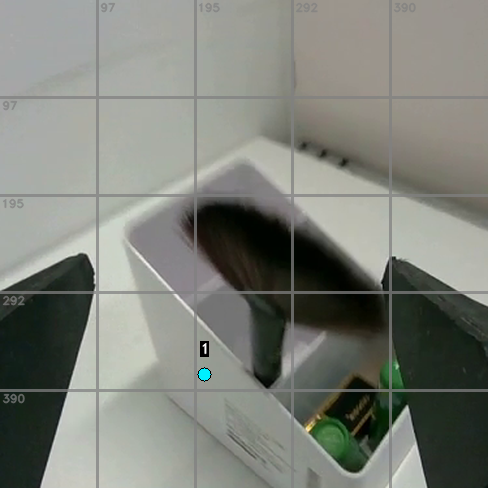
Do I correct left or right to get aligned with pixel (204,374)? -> Left.
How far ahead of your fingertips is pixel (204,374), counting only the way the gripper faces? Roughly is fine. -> 1 in.
